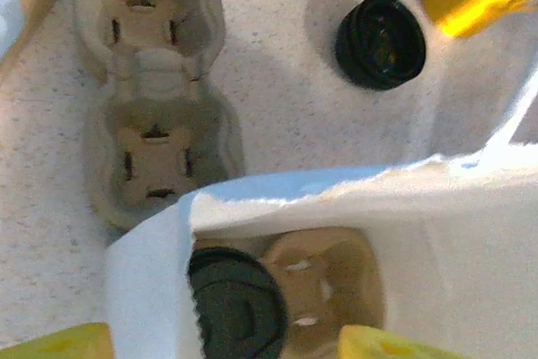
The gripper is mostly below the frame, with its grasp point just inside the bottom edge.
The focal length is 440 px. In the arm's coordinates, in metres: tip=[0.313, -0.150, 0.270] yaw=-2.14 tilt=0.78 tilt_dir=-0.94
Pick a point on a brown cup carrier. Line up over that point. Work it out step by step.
Brown cup carrier: at (163, 131)
Where the gripper would land: (112, 310)
Offset right in the picture ≈ 0.026 m
Offset up in the picture ≈ 0.133 m
Picture right, in the arm's axes = (cos(yaw), sin(yaw)) = (cos(-2.14), sin(-2.14)) = (-0.539, -0.842)
Picture up, in the arm's axes = (-sin(yaw), cos(yaw)) = (0.842, -0.539)
Move = offset right × picture right + offset up × picture up = 0.026 × (-0.539, -0.842) + 0.133 × (0.842, -0.539) = (0.098, -0.094) m
Goal = tip + move = (0.313, -0.150) + (0.098, -0.094) = (0.411, -0.244) m
Length of the move = √(0.098² + (-0.094)²) = 0.136 m
Lined up already (within 0.02 m)? 0.136 ≥ 0.02, so no
